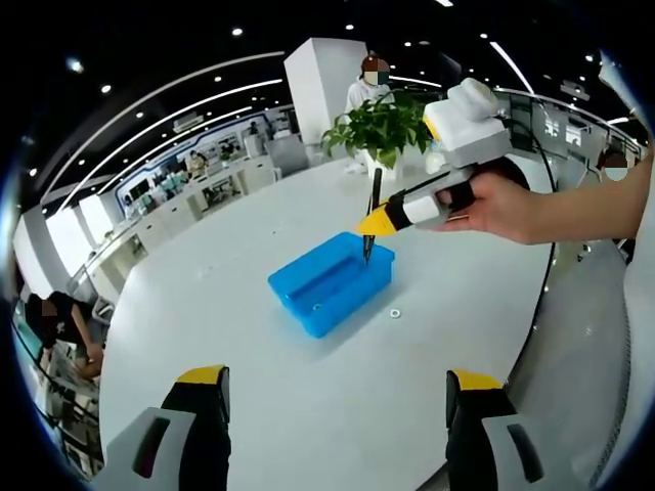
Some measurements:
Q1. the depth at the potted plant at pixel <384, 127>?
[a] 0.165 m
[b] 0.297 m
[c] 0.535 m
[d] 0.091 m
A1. c

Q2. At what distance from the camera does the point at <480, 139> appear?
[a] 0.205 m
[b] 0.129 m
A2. b

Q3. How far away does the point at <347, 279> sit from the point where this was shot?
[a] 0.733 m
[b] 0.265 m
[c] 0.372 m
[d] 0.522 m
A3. c

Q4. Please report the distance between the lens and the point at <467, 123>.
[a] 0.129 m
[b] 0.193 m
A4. a

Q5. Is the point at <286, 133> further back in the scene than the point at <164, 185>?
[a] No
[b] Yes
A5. a

